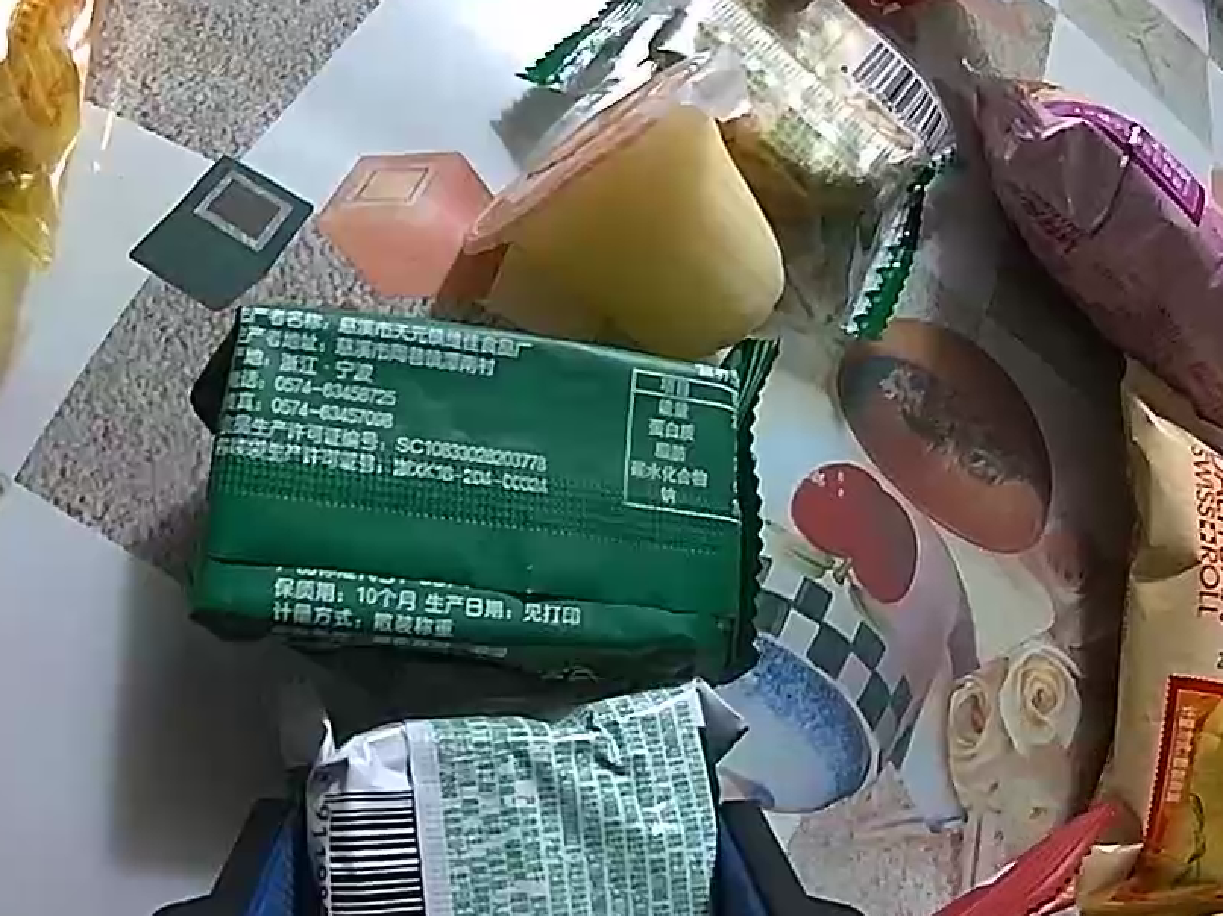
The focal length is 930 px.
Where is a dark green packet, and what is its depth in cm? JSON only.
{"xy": [455, 490], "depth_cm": 11.1}
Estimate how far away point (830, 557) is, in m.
0.147
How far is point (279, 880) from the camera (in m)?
0.102
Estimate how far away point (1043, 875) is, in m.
0.122
